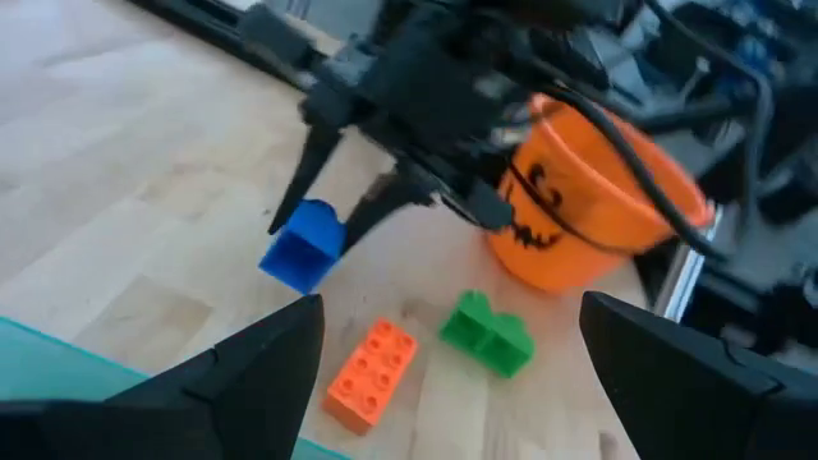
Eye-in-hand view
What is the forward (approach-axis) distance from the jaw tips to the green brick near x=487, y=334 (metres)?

about 0.152 metres

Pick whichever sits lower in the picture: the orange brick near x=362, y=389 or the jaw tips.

the orange brick near x=362, y=389

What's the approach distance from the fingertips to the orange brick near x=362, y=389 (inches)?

about 3.6 inches

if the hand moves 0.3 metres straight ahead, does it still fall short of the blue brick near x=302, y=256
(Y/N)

N

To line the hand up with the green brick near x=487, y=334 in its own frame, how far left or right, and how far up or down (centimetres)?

right by 4.2 centimetres, down by 10.9 centimetres

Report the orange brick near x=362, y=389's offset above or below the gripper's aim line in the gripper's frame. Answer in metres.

down by 0.105 metres

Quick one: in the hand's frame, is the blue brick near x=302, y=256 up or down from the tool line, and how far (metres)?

down by 0.033 metres

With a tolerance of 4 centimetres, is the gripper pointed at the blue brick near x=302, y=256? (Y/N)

N

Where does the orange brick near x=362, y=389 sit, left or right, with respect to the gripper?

left

